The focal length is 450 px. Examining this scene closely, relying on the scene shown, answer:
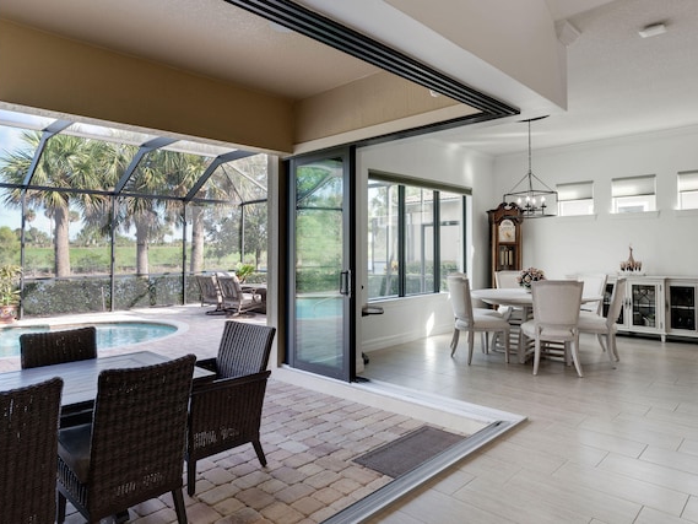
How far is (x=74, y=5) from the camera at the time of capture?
2.85 metres

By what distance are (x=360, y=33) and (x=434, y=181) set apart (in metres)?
4.87

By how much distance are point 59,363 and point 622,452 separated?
3557 millimetres

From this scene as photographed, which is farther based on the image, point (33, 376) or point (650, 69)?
point (650, 69)

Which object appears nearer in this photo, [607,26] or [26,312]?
[607,26]

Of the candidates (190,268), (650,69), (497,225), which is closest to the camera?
(650,69)

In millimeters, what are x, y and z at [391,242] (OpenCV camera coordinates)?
(626, -284, 6525)

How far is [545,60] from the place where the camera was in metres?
2.85

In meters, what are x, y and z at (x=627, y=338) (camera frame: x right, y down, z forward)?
(4.08, 1.11, 6.47)

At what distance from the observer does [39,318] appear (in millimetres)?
9218

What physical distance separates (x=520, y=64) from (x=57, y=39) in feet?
10.3

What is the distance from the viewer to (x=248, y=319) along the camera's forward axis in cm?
943

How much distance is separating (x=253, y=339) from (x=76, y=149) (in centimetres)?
966

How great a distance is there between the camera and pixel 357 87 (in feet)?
13.8

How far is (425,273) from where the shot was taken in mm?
7014

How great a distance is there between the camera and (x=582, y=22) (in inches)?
128

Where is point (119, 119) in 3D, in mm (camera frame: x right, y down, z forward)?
(-1737, -1079, 3486)

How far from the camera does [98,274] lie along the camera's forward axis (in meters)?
10.1

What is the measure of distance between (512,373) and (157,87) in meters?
4.27

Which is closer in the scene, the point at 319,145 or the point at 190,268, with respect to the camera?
the point at 319,145

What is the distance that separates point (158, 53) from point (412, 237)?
14.1 feet

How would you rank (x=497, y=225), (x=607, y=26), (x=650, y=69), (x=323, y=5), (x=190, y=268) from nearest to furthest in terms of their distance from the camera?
1. (x=323, y=5)
2. (x=607, y=26)
3. (x=650, y=69)
4. (x=497, y=225)
5. (x=190, y=268)

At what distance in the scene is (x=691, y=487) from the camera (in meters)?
2.39
